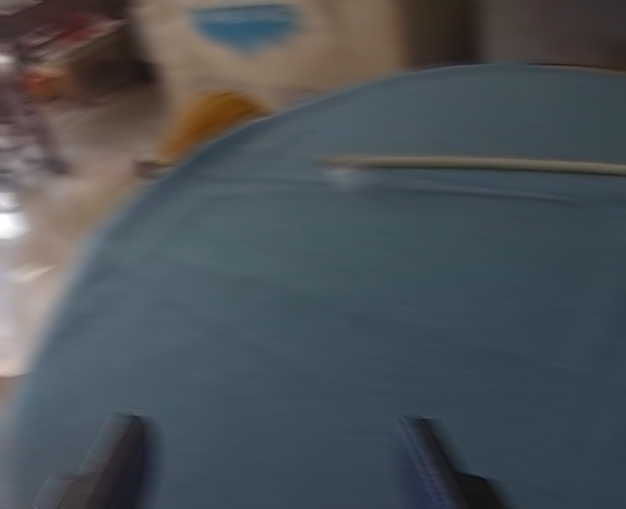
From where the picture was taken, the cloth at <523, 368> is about 25.7 centimeters away.
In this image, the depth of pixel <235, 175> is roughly 48.4 centimeters.
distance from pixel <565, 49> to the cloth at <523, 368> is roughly 66.1 centimeters
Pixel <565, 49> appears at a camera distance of 71.8 centimeters.
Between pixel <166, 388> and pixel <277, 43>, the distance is 116.3 centimeters.
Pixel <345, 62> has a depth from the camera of 116.0 centimeters.
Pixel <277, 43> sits 127.7 centimeters from the camera.
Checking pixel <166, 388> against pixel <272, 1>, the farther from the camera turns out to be pixel <272, 1>.
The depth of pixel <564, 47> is 71.8 centimeters.
